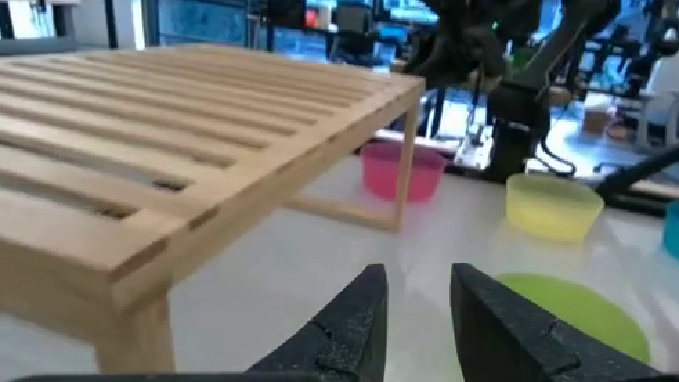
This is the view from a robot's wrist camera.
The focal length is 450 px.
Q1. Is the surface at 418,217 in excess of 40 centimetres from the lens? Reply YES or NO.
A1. YES

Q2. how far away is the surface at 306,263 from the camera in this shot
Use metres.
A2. 0.456 metres

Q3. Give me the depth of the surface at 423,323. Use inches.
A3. 15.0 inches

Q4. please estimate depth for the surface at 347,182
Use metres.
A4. 0.677 metres

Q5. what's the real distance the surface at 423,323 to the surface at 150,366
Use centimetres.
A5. 28.2 centimetres

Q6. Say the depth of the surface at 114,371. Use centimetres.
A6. 13.4 centimetres

